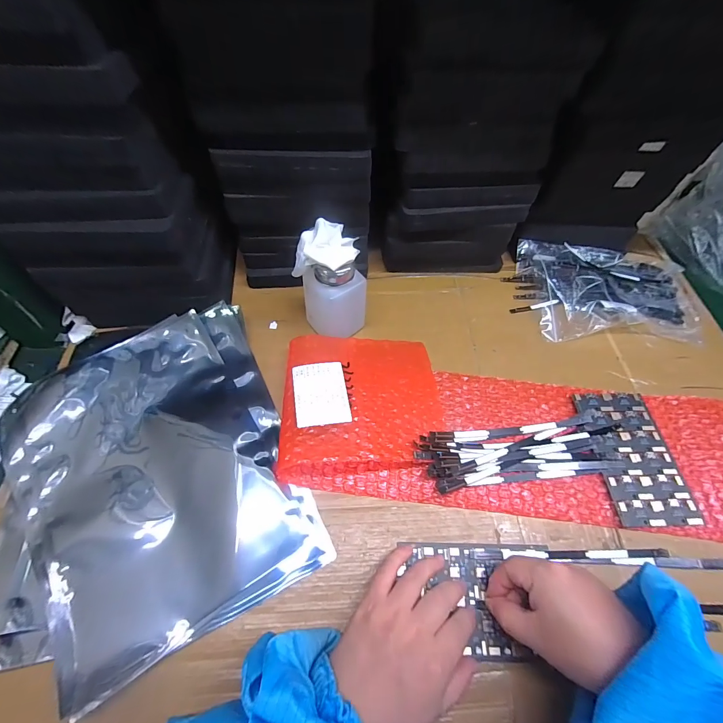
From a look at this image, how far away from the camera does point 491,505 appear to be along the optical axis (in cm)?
32.6

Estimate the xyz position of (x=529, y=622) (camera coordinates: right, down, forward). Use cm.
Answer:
(11.5, 18.0, 24.2)

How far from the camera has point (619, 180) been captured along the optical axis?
417mm

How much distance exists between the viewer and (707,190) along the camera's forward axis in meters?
0.453

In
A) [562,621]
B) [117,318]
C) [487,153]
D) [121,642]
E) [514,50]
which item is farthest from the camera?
[117,318]

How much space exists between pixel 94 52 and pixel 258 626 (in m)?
0.428

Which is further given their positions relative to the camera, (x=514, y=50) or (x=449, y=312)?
(x=449, y=312)

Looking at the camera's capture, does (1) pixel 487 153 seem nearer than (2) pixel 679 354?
Yes

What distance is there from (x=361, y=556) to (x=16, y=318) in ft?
1.377

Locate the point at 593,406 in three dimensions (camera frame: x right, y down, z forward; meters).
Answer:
(0.249, 0.048, 0.378)

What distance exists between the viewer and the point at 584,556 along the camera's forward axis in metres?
0.304

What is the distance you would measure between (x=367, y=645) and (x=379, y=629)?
0.038 feet

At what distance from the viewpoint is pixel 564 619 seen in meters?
0.225

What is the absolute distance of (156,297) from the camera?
1.248ft

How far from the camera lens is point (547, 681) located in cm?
25.8

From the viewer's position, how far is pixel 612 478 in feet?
1.110

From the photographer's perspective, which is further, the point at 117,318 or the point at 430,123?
the point at 117,318

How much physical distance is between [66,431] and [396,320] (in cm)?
36.3

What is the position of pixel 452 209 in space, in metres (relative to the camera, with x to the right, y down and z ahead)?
(0.104, -0.173, 0.402)

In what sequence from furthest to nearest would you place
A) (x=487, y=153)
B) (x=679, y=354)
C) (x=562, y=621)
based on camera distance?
(x=679, y=354) > (x=487, y=153) > (x=562, y=621)

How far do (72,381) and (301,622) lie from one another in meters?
0.322

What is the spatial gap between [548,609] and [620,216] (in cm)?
46.3

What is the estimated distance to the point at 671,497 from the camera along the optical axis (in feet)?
1.088
